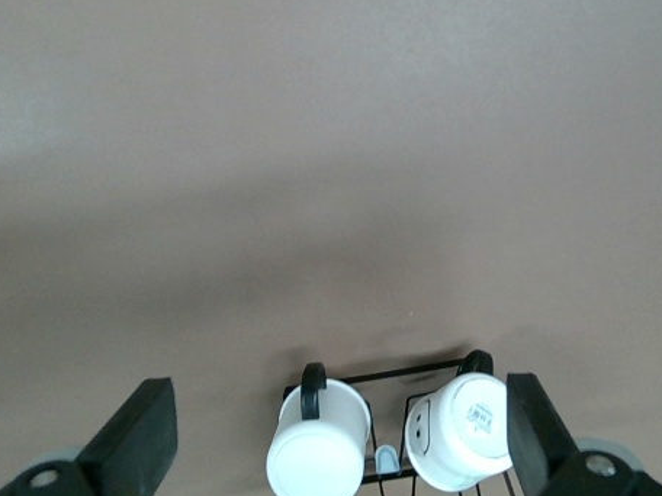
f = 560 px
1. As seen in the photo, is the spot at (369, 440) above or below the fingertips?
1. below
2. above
1
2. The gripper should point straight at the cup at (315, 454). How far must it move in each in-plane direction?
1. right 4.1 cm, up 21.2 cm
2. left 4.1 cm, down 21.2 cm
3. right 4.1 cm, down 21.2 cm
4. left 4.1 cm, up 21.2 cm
2
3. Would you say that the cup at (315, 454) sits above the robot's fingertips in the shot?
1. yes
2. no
2
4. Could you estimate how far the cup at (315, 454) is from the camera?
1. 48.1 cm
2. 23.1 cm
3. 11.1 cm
1
